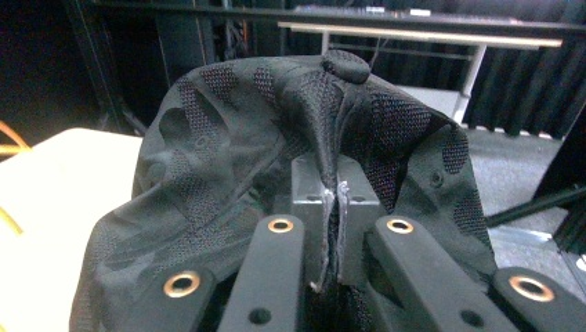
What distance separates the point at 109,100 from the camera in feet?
4.791

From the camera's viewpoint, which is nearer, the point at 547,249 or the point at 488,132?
the point at 547,249

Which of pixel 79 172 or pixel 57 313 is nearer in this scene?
pixel 57 313

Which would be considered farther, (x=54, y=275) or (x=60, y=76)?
(x=60, y=76)

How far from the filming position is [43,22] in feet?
4.061

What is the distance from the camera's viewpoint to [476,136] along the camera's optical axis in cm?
195.1

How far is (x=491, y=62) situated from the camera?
1.771 meters

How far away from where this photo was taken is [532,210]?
1.139m

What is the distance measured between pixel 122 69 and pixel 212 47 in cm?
47.6

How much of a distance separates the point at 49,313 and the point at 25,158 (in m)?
0.394

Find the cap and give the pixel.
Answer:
[290,130]

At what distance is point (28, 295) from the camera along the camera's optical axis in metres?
0.343

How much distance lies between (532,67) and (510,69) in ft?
0.388

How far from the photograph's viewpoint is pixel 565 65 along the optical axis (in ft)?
5.695

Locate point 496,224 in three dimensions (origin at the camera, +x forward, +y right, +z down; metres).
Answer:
(1.214, 0.836, 0.236)

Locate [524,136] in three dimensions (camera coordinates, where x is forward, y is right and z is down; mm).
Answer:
(1970, 1541, -202)

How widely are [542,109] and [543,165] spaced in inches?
17.81

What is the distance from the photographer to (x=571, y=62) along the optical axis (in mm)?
1717
